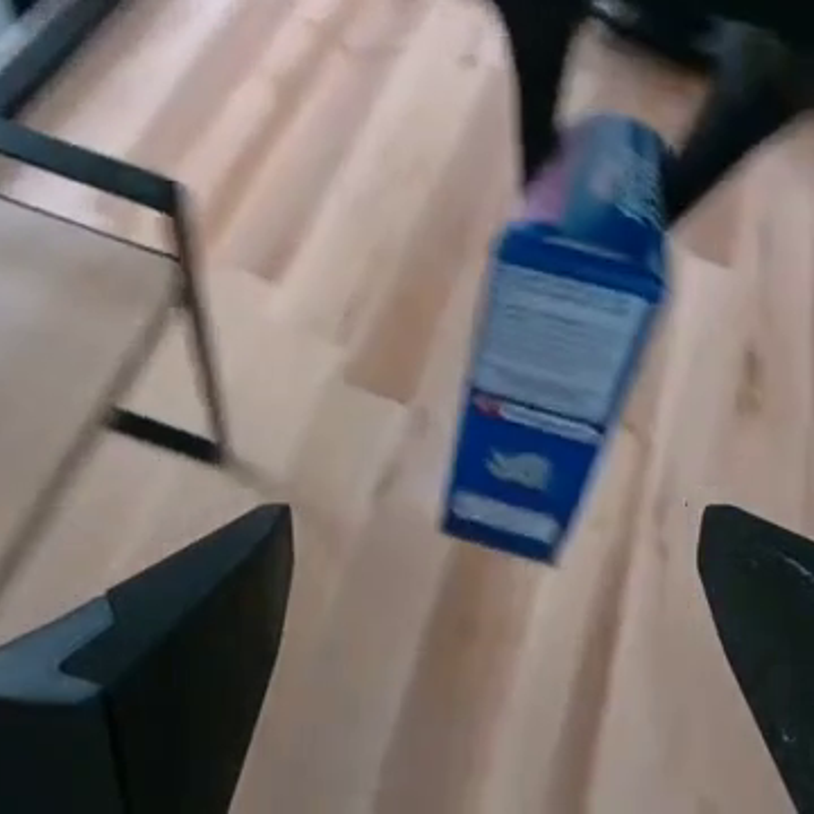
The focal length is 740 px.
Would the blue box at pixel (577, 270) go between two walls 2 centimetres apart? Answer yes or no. No
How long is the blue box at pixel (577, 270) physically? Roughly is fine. Estimated 14 centimetres.
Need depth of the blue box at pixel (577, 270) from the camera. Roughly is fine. Depth: 17 centimetres.
